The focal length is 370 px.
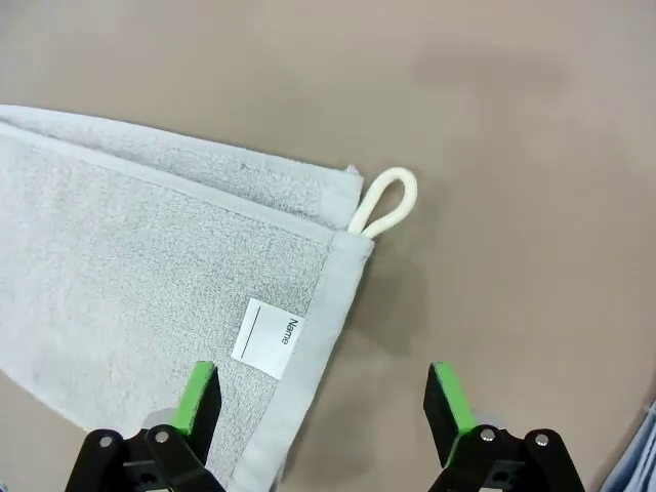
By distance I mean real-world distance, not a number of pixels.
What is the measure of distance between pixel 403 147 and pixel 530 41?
89 mm

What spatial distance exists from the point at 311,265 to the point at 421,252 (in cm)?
4.9

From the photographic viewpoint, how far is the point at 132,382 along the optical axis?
183 millimetres

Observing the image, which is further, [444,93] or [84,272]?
[84,272]

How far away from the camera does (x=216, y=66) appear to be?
0.159 m

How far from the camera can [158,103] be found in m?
0.164

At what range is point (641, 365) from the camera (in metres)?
0.153

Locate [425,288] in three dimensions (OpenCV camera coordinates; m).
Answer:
(0.043, 0.015, 0.161)

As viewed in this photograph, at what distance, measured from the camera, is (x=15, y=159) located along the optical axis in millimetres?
178

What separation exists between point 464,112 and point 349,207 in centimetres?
6.9

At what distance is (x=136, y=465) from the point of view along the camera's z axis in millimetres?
81

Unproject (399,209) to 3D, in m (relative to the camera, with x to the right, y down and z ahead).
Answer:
(0.030, -0.019, 0.155)

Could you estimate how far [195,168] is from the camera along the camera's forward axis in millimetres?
166

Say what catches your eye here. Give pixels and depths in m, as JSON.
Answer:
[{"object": "white label", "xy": [268, 333], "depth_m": 0.170}]

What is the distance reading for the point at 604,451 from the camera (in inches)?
6.32

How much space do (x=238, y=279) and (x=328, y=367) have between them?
59 millimetres

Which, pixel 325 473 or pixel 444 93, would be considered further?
pixel 325 473
